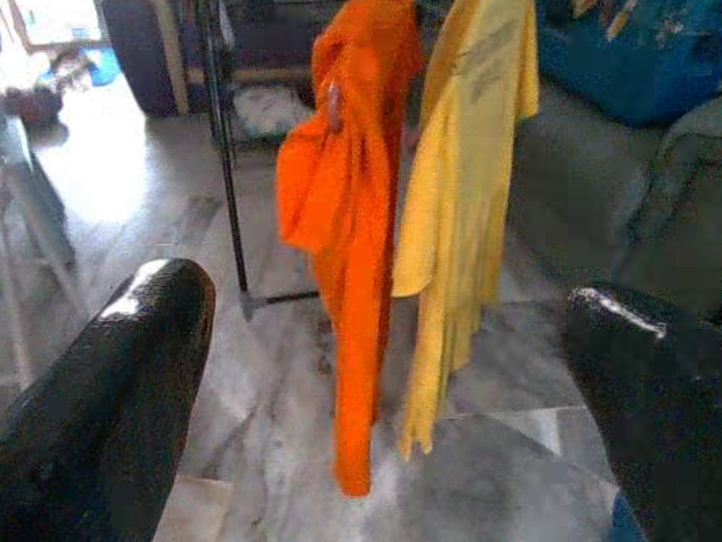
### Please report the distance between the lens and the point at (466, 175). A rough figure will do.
Approx. 0.58 m.

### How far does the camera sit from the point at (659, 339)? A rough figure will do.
Approx. 0.08 m.

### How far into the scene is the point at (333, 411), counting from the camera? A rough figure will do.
Approx. 0.98 m.

